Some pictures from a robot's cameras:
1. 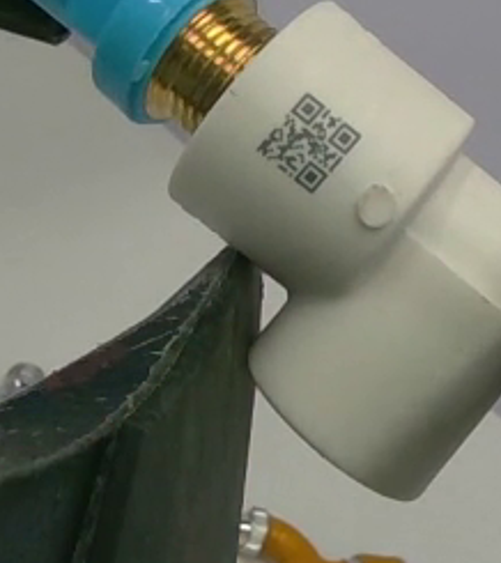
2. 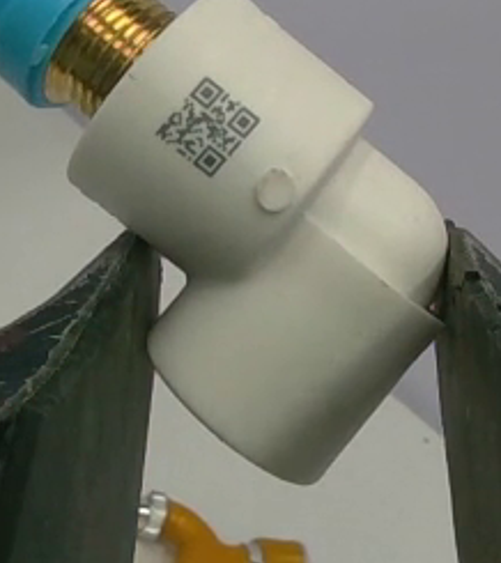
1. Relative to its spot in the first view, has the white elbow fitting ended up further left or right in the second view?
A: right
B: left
B
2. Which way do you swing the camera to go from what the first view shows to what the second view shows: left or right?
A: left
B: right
B
